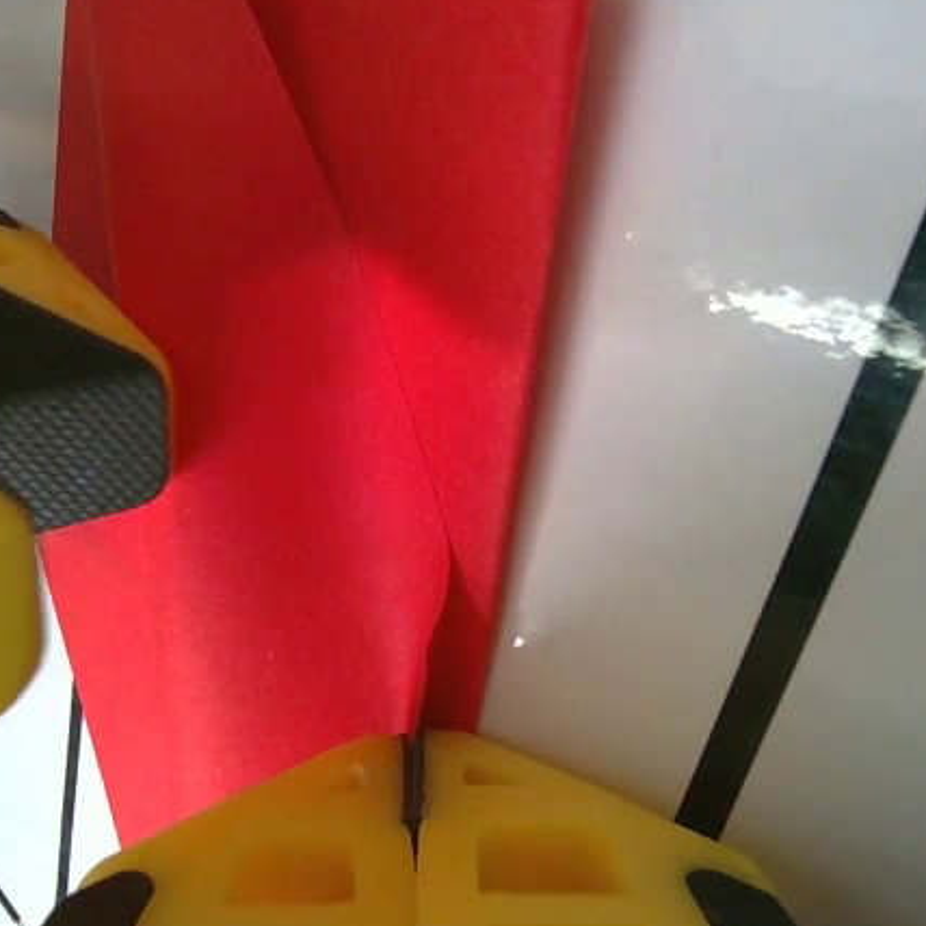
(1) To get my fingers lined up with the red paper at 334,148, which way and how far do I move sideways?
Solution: I'd say 0.009m to the left.
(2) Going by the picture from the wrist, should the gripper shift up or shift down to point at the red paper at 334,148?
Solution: Nudge it up.
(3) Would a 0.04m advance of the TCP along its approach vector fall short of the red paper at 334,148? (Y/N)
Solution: N
